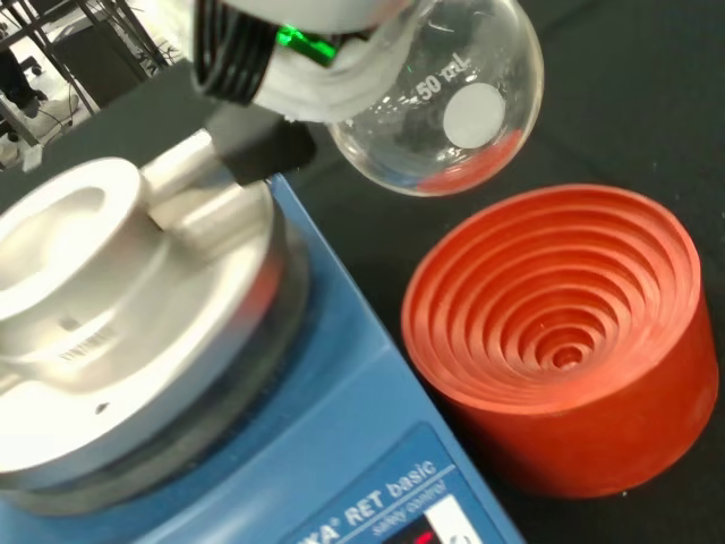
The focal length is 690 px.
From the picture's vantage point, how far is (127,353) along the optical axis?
0.217 metres

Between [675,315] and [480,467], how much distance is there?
0.081m

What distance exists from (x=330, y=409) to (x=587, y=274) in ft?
0.346

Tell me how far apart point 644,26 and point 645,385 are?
26.7cm

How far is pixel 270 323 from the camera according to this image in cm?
22.5

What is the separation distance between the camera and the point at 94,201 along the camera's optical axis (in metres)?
0.245

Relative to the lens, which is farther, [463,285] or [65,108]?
[65,108]

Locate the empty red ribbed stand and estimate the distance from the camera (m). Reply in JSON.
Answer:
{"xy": [562, 339], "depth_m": 0.253}

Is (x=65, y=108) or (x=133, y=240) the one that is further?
(x=65, y=108)

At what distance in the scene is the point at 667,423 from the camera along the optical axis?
0.205 meters

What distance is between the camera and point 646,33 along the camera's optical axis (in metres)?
0.381

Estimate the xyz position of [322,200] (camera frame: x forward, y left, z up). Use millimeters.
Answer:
(403, 25, 43)

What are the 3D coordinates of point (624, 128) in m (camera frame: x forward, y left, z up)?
(0.334, -0.124, 0.069)

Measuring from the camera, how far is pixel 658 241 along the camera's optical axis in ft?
0.722

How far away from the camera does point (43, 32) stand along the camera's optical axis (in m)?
2.568

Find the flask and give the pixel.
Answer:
(443, 102)

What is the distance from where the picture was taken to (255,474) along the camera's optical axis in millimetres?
205

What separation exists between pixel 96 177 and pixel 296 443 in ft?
0.392

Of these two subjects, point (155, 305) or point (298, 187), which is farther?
point (298, 187)
